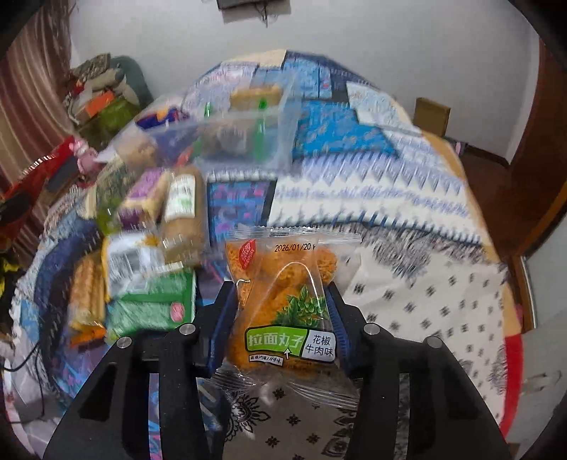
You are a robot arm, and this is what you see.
Can you estimate how far the spot at (347, 234) is from the orange snack bag at (287, 304)?
A. 77 millimeters
B. 122 millimeters
Answer: A
Less than 400 millimeters between the lens and the spot at (93, 171)?
A. Yes
B. No
Answer: B
I need to know which is nearer the camera, the orange snack bag at (287, 304) or the spot at (323, 58).
A. the orange snack bag at (287, 304)
B. the spot at (323, 58)
Answer: A
Please identify which of the spot at (420, 195) and the spot at (264, 327) is nearest the camera.
A. the spot at (420, 195)
B. the spot at (264, 327)
Answer: B
is the spot at (265, 201) more distant from the lens than the spot at (206, 260)
A. No
B. Yes
Answer: B
Guess how far the spot at (347, 234) is from the lens.
A. 149 millimeters
B. 509 millimeters
C. 276 millimeters
D. 81 millimeters
Answer: A
